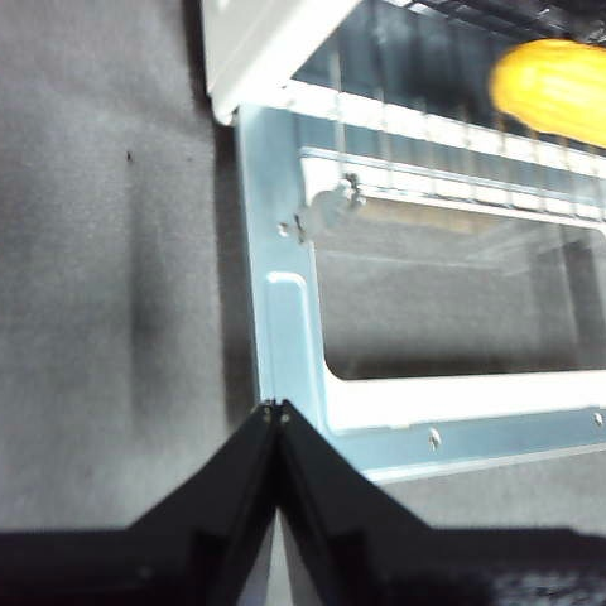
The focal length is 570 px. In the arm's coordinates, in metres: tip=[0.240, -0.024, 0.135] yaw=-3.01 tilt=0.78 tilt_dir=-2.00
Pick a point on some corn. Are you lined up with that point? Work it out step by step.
Corn: at (596, 95)
Where the gripper would land, going straight down: (133, 456)
Gap right in the image ≈ 0.186 m
Gap up in the image ≈ 0.165 m
Image right, in the arm's axes = (cos(yaw), sin(yaw)) = (cos(-3.01), sin(-3.01)) = (-0.991, -0.131)
Image up, in the arm's axes = (-sin(yaw), cos(yaw)) = (0.131, -0.991)
Move = gap right × image right + gap up × image up = 0.186 × (-0.991, -0.131) + 0.165 × (0.131, -0.991) = (-0.163, -0.188) m
Goal = tip + move = (0.240, -0.024) + (-0.163, -0.188) = (0.077, -0.212) m
Length of the move = √((-0.163)² + (-0.188)²) = 0.249 m
Lined up (within 0.02 m)? 0.249 ≥ 0.02, so no
